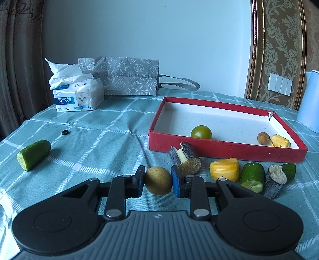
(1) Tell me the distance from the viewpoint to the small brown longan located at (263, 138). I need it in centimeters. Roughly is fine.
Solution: about 24 centimeters
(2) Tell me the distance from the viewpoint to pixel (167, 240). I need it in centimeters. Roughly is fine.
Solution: about 5 centimeters
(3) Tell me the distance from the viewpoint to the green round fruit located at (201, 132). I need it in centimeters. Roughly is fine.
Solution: about 22 centimeters
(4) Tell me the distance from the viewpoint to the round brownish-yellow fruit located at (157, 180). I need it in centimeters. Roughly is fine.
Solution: about 12 centimeters
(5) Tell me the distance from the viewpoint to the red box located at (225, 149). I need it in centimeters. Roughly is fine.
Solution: about 20 centimeters
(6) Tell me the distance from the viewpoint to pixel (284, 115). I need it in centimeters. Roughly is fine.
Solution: about 42 centimeters
